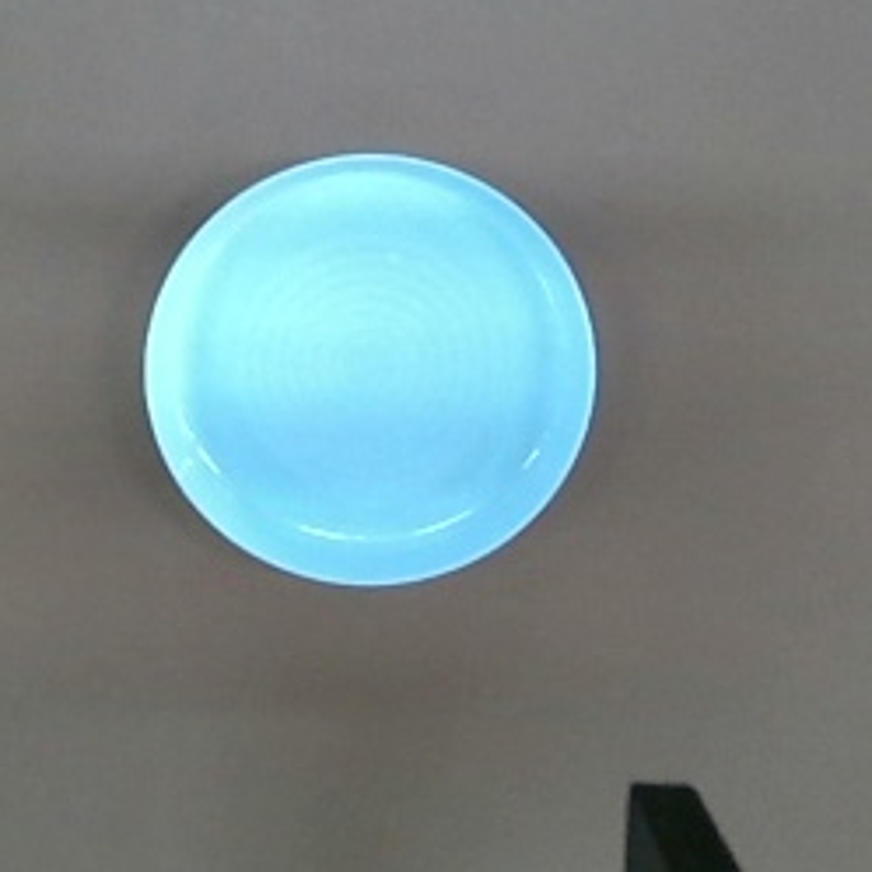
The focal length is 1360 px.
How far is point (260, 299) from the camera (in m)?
0.563
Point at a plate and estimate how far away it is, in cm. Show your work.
Location: (372, 334)
Edges: (145, 369), (593, 369)
Size in pixels = 593 - 145 = 448 px
Real size: about 18.6 cm
Depth = focal length * real size / size in pixels = 1360 * 18.6 / 448 = 56.5 cm
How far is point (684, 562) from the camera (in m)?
0.593
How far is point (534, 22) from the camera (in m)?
0.535
